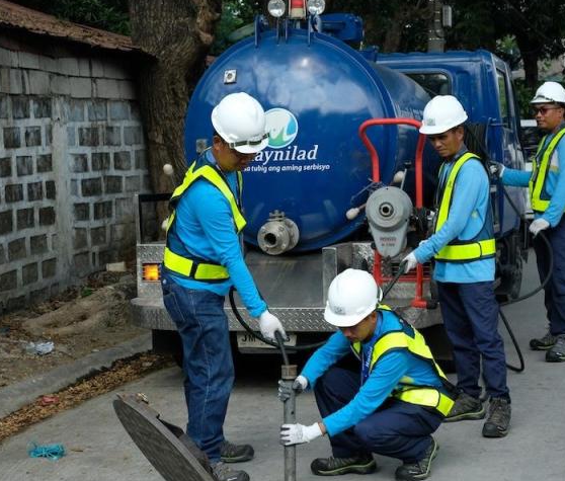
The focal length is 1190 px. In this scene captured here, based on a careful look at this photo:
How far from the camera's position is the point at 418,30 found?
78.3 feet

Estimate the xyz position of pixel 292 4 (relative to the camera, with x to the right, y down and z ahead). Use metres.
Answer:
(0.06, -1.56, 7.86)

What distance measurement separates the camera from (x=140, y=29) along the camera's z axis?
39.8 ft

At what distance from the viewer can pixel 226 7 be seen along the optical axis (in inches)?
874

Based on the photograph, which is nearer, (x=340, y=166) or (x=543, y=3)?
(x=340, y=166)

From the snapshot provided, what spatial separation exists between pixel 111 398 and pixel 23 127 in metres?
3.53

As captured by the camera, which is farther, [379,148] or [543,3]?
[543,3]

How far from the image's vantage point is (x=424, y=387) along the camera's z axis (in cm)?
579

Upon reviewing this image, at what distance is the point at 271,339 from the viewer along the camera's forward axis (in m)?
5.62

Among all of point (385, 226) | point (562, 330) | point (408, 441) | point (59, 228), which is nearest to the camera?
point (408, 441)

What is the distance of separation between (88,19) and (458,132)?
30.9 ft

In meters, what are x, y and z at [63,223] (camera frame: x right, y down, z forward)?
(-2.07, -0.16, 11.17)

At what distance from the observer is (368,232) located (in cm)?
785

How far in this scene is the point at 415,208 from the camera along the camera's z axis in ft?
24.3

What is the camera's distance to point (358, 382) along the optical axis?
5.98 metres

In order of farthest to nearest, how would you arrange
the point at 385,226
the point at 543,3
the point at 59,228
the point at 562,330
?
the point at 543,3 > the point at 59,228 > the point at 562,330 > the point at 385,226

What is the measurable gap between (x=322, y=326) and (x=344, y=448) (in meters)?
1.51

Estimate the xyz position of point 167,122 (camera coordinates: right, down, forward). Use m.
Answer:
(-1.20, -1.24, 12.41)

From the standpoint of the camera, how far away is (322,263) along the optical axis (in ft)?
24.5

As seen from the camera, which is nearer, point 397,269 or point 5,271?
point 397,269

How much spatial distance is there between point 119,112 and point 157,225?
1.36 metres

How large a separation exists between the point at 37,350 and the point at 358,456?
3798mm

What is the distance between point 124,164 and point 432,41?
4.99m
